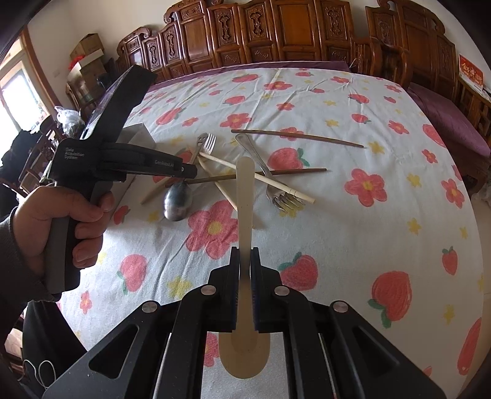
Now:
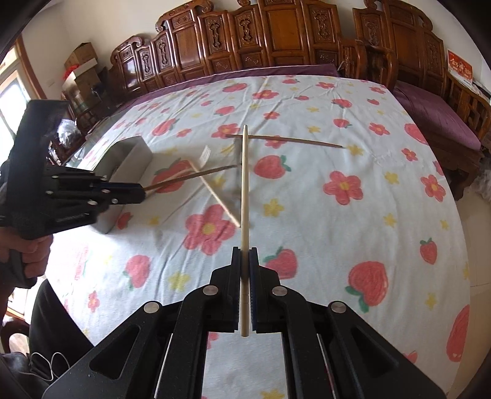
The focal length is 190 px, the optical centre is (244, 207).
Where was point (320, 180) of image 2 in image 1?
[341, 177]
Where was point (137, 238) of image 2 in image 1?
[134, 235]
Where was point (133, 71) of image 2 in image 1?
[139, 63]
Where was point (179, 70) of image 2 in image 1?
[187, 62]
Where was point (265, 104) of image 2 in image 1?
[278, 95]
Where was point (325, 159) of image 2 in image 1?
[345, 155]
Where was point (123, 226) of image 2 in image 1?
[120, 221]
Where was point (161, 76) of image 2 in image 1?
[168, 68]
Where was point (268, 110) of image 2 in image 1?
[282, 101]
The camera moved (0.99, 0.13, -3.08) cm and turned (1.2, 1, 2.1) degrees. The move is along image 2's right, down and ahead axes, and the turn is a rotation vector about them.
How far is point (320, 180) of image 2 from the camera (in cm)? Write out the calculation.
In image 1: (341, 177)
Lens distortion: too large to triangulate
Depth ≈ 23.7 cm
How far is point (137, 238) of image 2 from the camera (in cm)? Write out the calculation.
In image 1: (134, 235)
Lens distortion: too large to triangulate
Depth ≈ 24.7 cm
